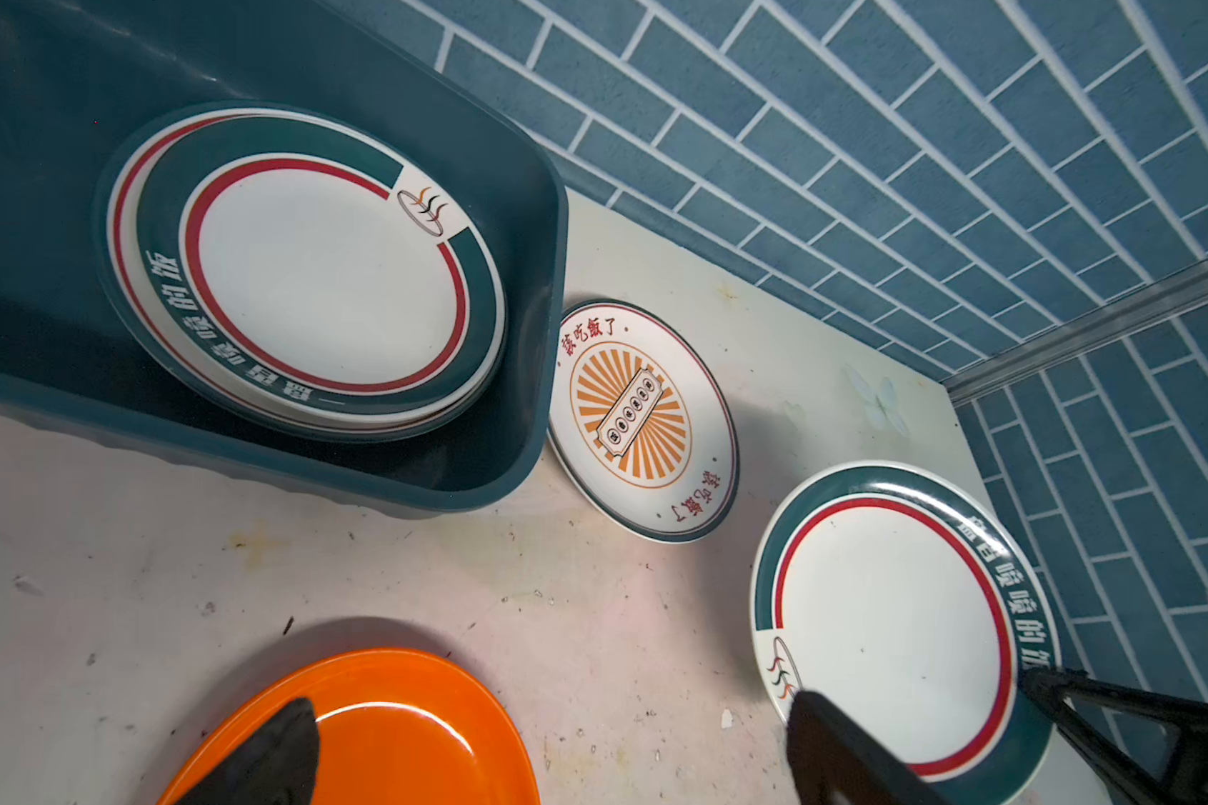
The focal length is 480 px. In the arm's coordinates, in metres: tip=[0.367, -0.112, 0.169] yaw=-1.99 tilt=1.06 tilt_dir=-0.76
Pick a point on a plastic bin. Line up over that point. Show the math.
Plastic bin: at (33, 63)
Spot straight below the gripper: (374, 721)
Gap right in the image: about -0.210 m
Gap up in the image: about 0.277 m
Image right, in the arm's axes = (cos(yaw), sin(yaw)) = (cos(-1.99), sin(-1.99)) = (-0.407, -0.913)
Image up, in the arm's axes = (-sin(yaw), cos(yaw)) = (0.913, -0.407)
Move = gap right * image right + gap up * image up = -0.210 * (-0.407, -0.913) + 0.277 * (0.913, -0.407) = (0.338, 0.079) m
Target = tip + move = (0.367, -0.112) + (0.338, 0.079) = (0.705, -0.033) m
Length of the move = sqrt(0.338^2 + 0.079^2) = 0.347 m
Lined up before the move (within 0.02 m)? 0.347 >= 0.02, so no
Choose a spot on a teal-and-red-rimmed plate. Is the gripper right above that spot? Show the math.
Teal-and-red-rimmed plate: at (300, 274)
Spot straight below the gripper: (374, 721)
Gap right in the image: about -0.072 m
Gap up in the image: about 0.190 m
Image right, in the arm's axes = (cos(yaw), sin(yaw)) = (cos(-1.99), sin(-1.99)) = (-0.407, -0.913)
Image up, in the arm's axes = (-sin(yaw), cos(yaw)) = (0.913, -0.407)
Move = gap right * image right + gap up * image up = -0.072 * (-0.407, -0.913) + 0.190 * (0.913, -0.407) = (0.203, -0.012) m
Target = tip + move = (0.367, -0.112) + (0.203, -0.012) = (0.570, -0.124) m
Length of the move = sqrt(0.203^2 + (-0.012)^2) = 0.203 m
Lined up (within 0.02 m)? 0.203 >= 0.02, so no
